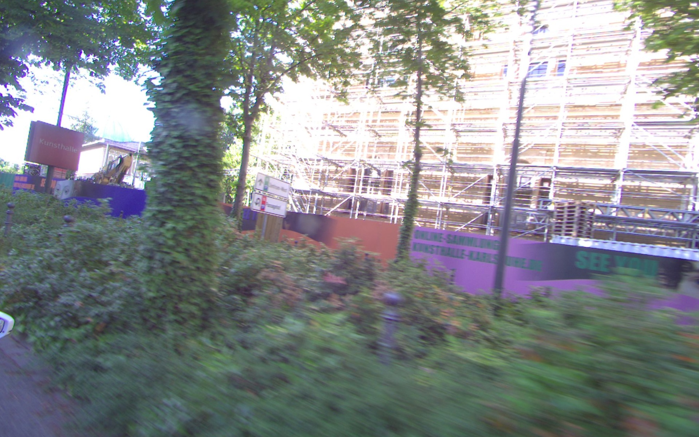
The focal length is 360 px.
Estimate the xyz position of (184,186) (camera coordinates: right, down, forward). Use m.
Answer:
(-1.56, -0.37, 3.37)

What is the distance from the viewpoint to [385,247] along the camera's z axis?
993 centimetres

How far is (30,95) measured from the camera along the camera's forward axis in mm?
18742

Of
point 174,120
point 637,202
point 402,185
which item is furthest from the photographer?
point 402,185

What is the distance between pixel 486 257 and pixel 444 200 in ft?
41.8

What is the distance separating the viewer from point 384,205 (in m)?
23.3

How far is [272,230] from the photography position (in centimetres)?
1238

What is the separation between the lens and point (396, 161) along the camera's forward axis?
1928cm

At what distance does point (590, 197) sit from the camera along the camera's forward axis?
17.8 metres

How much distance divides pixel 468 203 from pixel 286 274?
1494 cm

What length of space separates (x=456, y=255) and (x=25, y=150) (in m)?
15.0

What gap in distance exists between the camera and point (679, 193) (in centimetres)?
1623

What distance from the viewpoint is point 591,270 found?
24.7ft

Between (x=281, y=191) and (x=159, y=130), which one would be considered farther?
(x=281, y=191)

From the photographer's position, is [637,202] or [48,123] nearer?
[48,123]

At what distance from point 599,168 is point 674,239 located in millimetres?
3874

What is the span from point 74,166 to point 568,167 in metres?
20.3

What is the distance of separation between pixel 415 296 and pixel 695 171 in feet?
49.7

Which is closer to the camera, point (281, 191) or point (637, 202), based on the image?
point (281, 191)

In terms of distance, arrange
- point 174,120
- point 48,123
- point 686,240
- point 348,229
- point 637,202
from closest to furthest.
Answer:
point 174,120, point 348,229, point 48,123, point 686,240, point 637,202

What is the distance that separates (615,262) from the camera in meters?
7.35

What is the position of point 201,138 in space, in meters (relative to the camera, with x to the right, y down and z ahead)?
(-1.46, -0.84, 3.50)

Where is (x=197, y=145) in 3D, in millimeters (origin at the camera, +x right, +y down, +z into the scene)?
(-1462, -762, 3429)
